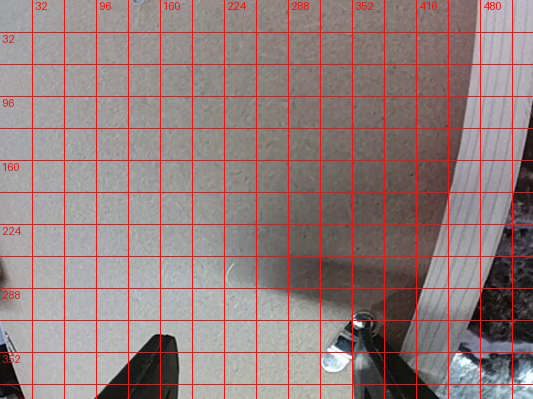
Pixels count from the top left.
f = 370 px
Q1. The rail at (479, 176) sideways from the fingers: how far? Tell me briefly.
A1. Around 54 mm to the right.

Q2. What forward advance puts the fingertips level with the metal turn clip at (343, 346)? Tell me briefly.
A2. 8 mm from the fingertips.

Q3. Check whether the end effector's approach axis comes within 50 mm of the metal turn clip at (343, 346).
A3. Yes.

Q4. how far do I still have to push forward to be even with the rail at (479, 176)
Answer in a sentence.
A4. It's 12 mm.

